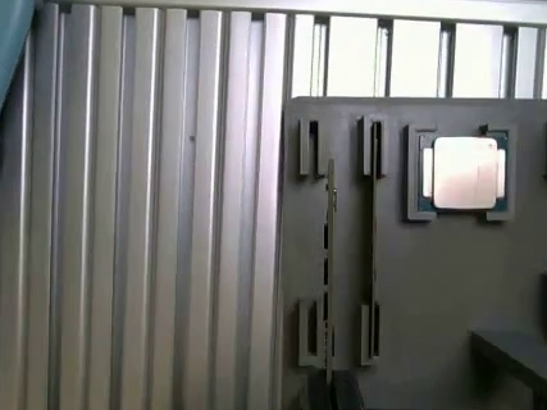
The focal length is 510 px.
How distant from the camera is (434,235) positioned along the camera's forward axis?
0.309 metres

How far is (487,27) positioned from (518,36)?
0.81 inches

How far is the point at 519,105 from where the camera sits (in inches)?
12.25

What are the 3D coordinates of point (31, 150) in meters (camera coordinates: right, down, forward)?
(-0.153, -0.034, 0.323)

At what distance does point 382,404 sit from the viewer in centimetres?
30.5

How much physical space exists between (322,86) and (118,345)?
20.8cm

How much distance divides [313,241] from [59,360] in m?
0.180

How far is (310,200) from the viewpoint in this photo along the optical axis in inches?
12.32

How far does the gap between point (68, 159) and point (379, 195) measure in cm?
19.6

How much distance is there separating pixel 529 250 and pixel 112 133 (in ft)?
0.888

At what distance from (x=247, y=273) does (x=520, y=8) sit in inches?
9.43

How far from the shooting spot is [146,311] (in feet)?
1.038

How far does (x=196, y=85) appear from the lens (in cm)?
32.4

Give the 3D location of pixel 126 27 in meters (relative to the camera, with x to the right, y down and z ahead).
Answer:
(-0.093, -0.111, 0.327)

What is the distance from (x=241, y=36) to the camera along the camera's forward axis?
32.1 centimetres

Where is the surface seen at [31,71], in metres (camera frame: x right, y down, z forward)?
(-0.151, -0.083, 0.323)

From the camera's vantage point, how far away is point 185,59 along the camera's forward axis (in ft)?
1.058

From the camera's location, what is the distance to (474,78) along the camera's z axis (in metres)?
0.318
